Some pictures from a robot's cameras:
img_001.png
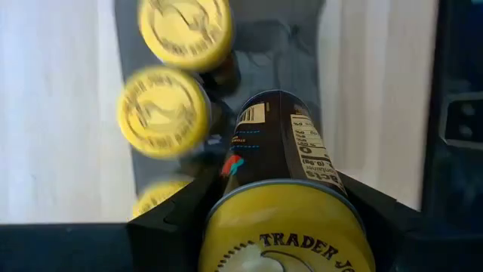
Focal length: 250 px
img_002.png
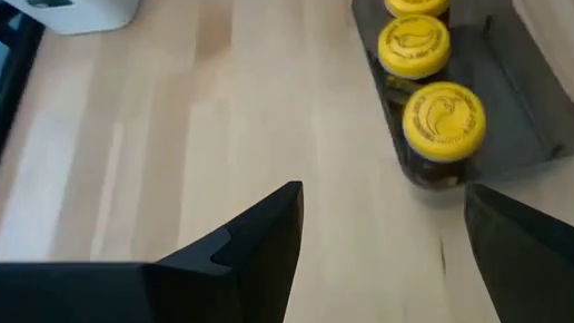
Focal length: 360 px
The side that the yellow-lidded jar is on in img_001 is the left.
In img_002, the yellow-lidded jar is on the right.
